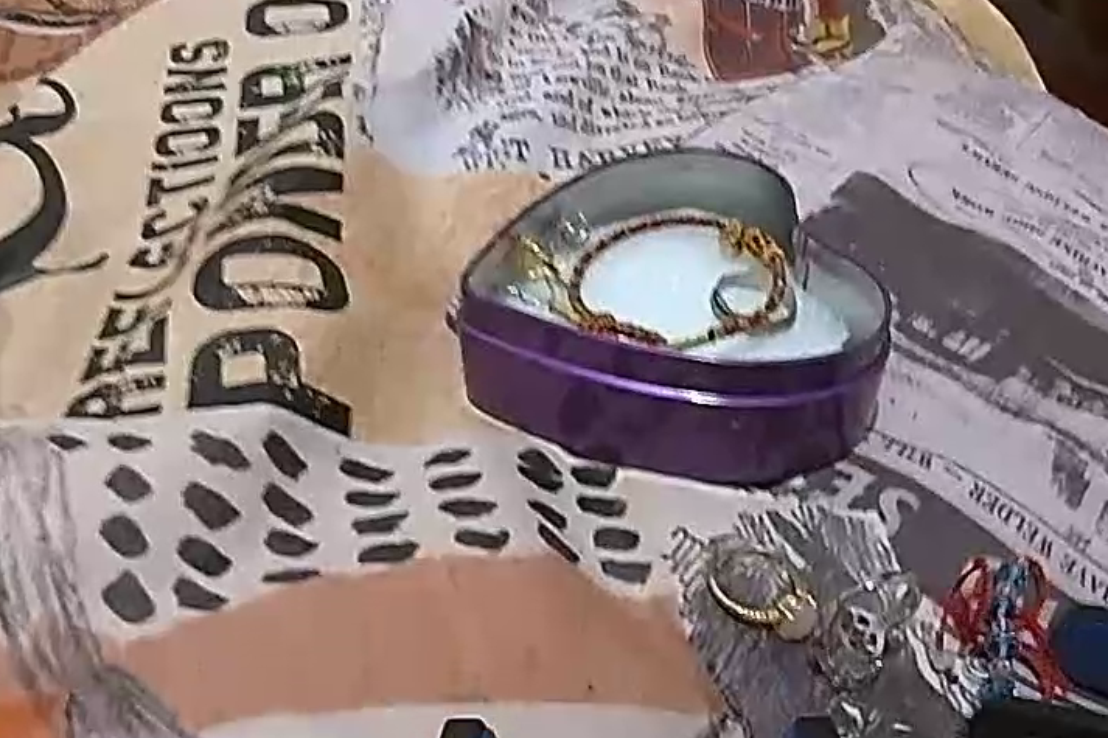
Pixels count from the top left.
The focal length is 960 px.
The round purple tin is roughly 100 mm across.
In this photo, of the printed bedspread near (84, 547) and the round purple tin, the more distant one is the round purple tin.
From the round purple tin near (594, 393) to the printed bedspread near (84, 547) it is 113 mm.
